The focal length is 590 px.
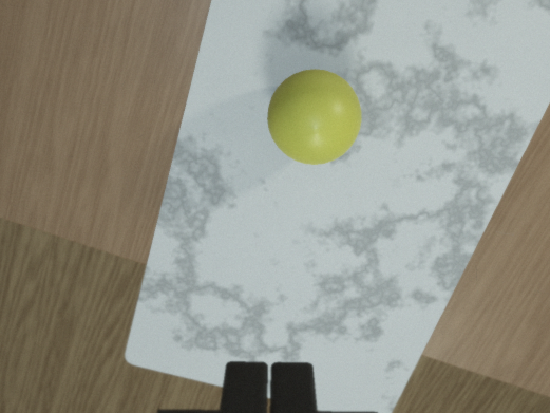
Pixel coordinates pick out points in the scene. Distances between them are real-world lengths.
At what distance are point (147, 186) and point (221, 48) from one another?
4.26 inches

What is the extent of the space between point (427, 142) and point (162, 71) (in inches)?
7.01

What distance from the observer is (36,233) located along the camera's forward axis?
1407 millimetres

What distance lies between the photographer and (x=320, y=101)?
0.33 metres

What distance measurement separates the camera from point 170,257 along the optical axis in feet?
1.42

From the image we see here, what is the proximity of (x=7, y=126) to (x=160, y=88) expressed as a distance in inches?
4.17

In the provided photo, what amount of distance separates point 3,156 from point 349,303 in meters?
0.27

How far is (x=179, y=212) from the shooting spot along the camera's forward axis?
1.369ft

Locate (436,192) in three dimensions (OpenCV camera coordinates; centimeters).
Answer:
(11.2, -0.9, 40.6)

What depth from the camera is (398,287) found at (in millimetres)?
438

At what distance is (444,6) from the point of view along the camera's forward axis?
356 mm

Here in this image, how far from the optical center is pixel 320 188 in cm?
40.7

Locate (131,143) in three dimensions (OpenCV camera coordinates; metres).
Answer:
(-0.095, -0.042, 0.397)

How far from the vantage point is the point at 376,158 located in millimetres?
397
